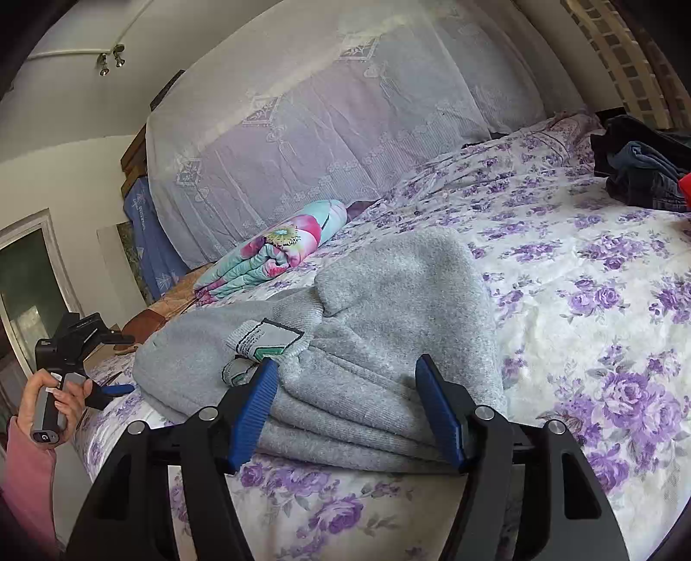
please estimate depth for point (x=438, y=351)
~12.7 centimetres

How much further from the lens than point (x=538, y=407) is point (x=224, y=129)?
~79.1 centimetres

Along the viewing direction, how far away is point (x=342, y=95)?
~74.1 centimetres

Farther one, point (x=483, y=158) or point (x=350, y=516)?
Point (x=483, y=158)

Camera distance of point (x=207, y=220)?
~105.9 centimetres

